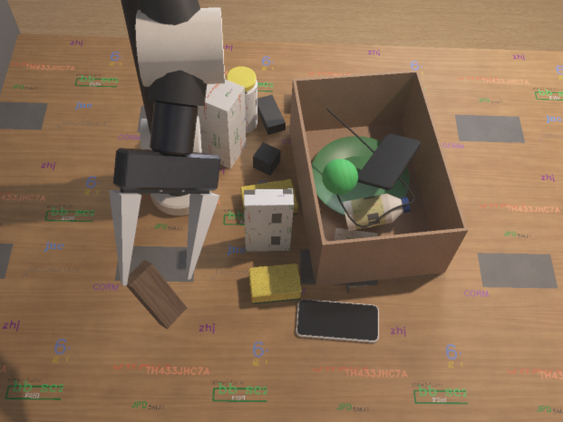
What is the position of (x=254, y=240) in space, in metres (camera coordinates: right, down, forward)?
(-0.052, 0.057, 1.279)

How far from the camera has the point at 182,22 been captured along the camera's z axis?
0.813 meters

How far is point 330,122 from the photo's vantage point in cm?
145.9

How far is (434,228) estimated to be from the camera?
1.327 m

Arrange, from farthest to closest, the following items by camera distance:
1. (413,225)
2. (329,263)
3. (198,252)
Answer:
1. (413,225)
2. (329,263)
3. (198,252)

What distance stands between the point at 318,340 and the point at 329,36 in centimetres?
153.9

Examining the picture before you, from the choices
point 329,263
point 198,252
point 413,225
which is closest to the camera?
point 198,252

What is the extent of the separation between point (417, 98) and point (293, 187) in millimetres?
315

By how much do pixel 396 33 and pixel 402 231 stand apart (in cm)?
136.5

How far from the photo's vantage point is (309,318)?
4.069 ft

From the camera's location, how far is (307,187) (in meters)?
1.259

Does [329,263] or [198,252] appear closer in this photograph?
[198,252]

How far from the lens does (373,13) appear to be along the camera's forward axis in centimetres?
254.9

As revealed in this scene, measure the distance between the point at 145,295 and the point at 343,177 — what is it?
46.3 centimetres

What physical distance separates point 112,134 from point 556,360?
1011 mm

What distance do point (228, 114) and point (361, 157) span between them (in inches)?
13.02

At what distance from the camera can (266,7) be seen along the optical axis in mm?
2545

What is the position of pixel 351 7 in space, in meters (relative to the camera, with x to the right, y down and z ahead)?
(0.270, -0.786, 2.560)

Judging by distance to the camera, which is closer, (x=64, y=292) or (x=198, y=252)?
(x=198, y=252)

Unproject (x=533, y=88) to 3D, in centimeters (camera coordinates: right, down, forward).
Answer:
(59.9, -29.2, 156.5)

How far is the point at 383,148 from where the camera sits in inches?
51.13

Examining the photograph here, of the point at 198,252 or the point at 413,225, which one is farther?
the point at 413,225

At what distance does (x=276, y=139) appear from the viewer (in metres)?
1.464
